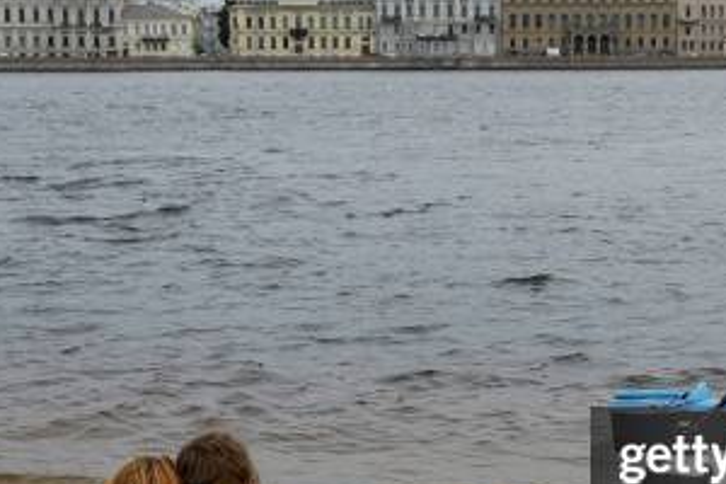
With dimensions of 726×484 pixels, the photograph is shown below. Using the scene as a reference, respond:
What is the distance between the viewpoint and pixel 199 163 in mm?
46348

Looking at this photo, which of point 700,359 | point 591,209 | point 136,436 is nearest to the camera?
point 136,436

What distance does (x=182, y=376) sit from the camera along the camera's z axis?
15235mm

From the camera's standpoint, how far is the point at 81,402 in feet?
45.1

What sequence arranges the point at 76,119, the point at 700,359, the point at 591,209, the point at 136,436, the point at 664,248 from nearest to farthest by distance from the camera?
1. the point at 136,436
2. the point at 700,359
3. the point at 664,248
4. the point at 591,209
5. the point at 76,119

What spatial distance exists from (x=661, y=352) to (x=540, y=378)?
201cm

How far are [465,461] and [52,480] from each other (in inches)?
85.7

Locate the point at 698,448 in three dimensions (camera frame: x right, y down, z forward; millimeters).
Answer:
(1152, 711, 7272)

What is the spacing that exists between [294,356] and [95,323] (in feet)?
9.71

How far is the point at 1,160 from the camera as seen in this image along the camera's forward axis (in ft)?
156

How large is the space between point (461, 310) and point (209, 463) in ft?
47.4

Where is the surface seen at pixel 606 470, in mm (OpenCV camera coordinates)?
(870, 818, 7578)

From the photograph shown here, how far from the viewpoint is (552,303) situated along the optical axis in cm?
1989

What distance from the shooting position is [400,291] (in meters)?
21.4

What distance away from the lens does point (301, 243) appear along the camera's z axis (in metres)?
27.8

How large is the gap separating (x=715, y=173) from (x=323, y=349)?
25906 mm

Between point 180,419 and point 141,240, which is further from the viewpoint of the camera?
point 141,240

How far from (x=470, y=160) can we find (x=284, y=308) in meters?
26.2

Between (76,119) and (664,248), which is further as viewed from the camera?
(76,119)

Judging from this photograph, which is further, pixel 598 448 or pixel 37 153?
pixel 37 153

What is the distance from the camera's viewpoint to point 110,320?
62.1 feet

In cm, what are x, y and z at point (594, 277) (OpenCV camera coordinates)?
(245, 37, 2249)

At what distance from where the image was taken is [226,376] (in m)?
15.2
